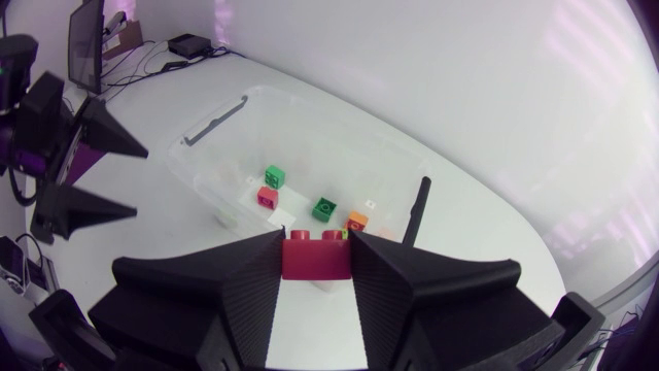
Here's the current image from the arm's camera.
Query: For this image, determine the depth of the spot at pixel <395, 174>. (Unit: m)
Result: 0.308
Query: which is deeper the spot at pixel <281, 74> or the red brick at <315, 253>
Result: spot at pixel <281, 74>
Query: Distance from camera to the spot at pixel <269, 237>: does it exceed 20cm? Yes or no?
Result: no
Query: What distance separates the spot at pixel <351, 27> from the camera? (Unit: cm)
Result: 51.5
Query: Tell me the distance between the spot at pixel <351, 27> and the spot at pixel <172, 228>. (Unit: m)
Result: 0.607
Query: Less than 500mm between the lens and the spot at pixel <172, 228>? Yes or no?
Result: yes
